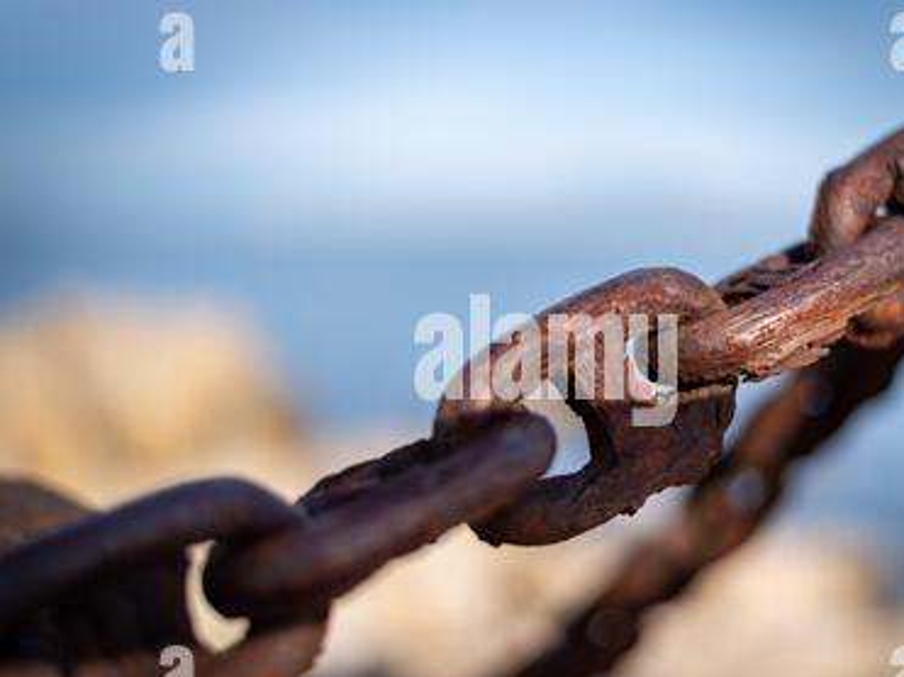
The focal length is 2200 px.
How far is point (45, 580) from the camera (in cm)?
72.7
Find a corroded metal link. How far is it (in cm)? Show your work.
Pixel: (381, 515)
Endpoints: (210, 600), (549, 429)
Size in pixels = √((549 - 210)² + (600 - 429)²) = 380 px
Physical size ≈ 13.0 cm
Depth = focal length · physical size / size in pixels = 2200 · 13.0 / 380 = 75.3 cm
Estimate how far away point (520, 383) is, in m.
0.791
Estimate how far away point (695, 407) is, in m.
0.840
